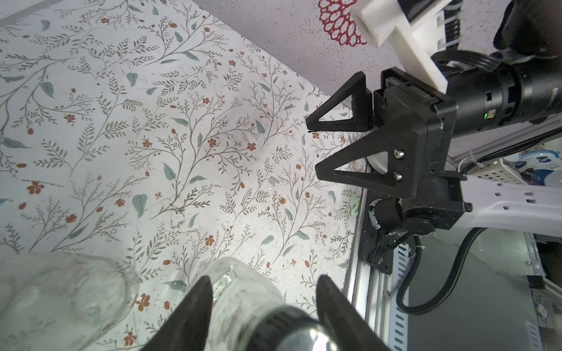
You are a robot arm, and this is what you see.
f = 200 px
Q1. The spot at <470, 277> is how far from the camera? Report lengths in centimetres. Number only.
A1. 43.0

Q2. Less than 10 centimetres from the camera: is that where the spot at <161, 258> is?
A2. No

Q3. Find the distance between the spot at <44, 275> and the camera. Report lengths in centimetres. Number only.
A3. 22.8

